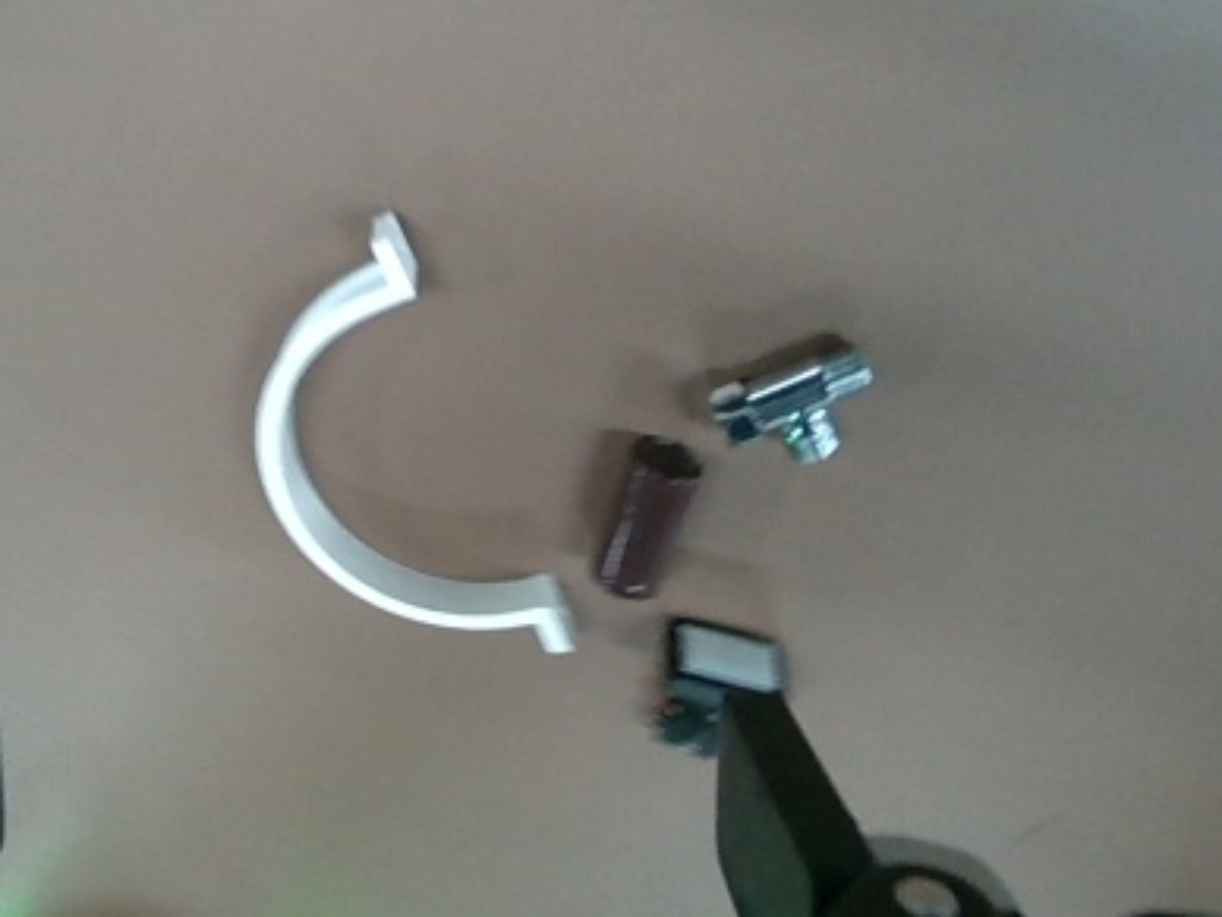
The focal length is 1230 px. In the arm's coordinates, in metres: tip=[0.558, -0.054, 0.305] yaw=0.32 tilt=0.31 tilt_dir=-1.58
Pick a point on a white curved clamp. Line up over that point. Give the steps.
White curved clamp: pixel (379, 285)
Where the gripper would land: (490, 152)
Offset right in the image ≈ -0.041 m
Offset up in the image ≈ -0.048 m
Image right, in the arm's axes = (cos(yaw), sin(yaw)) = (cos(0.32), sin(0.32)) = (0.949, 0.315)
Image up, in the arm's axes = (-sin(yaw), cos(yaw)) = (-0.315, 0.949)
Move = offset right × image right + offset up × image up = -0.041 × (0.949, 0.315) + (-0.048) × (-0.315, 0.949) = (-0.024, -0.058) m
New position = tip + move = (0.558, -0.054) + (-0.024, -0.058) = (0.534, -0.112) m
Length of the move = √((-0.024)² + (-0.058)²) = 0.063 m
Lined up to begin with (within 0.02 m)? 0.063 ≥ 0.02, so no
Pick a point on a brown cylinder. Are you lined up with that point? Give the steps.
Brown cylinder: pixel (631, 565)
Where the gripper would land: (490, 152)
Offset right in the image ≈ 0.057 m
Offset up in the image ≈ -0.163 m
Image right, in the arm's axes = (cos(yaw), sin(yaw)) = (cos(0.32), sin(0.32)) = (0.949, 0.315)
Image up, in the arm's axes = (-sin(yaw), cos(yaw)) = (-0.315, 0.949)
Move = offset right × image right + offset up × image up = 0.057 × (0.949, 0.315) + (-0.163) × (-0.315, 0.949) = (0.105, -0.137) m
New position = tip + move = (0.558, -0.054) + (0.105, -0.137) = (0.663, -0.191) m
Length of the move = √(0.105² + (-0.137)²) = 0.173 m
Lined up (within 0.02 m)? 0.173 ≥ 0.02, so no
